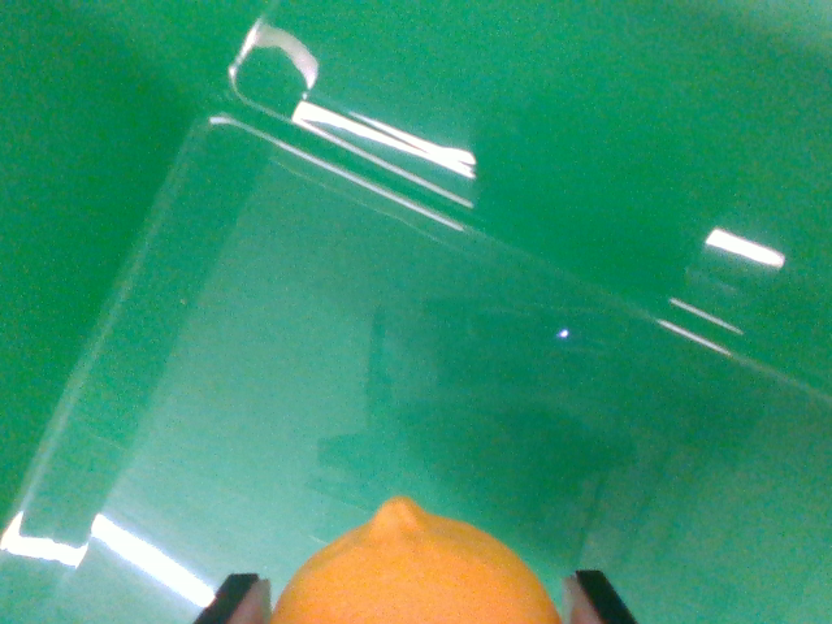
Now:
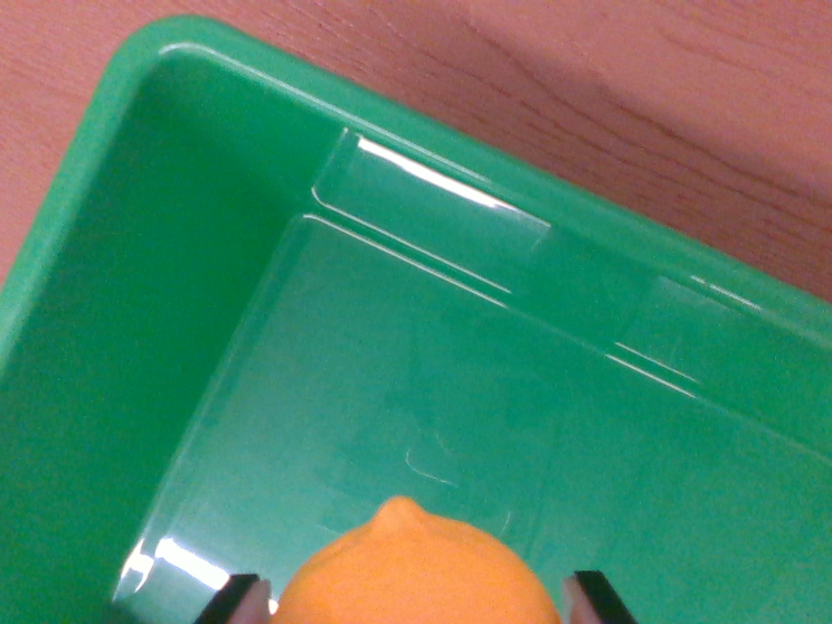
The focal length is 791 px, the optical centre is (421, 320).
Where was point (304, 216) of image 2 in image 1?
[214, 120]
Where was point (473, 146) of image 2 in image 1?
out of view
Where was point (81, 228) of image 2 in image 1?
out of view
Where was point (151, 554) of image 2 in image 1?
out of view
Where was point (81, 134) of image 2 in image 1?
out of view
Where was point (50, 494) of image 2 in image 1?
out of view
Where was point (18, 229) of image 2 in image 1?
out of view
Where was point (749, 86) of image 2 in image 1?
out of view
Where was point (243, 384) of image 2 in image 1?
[122, 389]
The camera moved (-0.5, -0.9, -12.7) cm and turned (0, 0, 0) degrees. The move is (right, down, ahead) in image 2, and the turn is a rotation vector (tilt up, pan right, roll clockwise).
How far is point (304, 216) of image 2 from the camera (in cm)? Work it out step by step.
Match in image 1: (214, 120)
Lens distortion: small
Without the rotation = (214, 120) rotated by (0, 0, 0) degrees = (214, 120)
Parallax in y = 120 - 216 = -96 px
Pixels from centre = 120 - 320 = -200 px
Depth = (focal length * move down - pixels from centre * move ahead) / parallax = (791 * (-0.9) - (-200) * (-12.7)) / (-96) = (-711.9 - 2540) / (-96) = -3251.9 / (-96) = 33.9 cm
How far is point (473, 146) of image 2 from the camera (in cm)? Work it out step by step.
Match in image 1: out of view, so can't triangulate
Depth by eye ≈ 21.8 cm
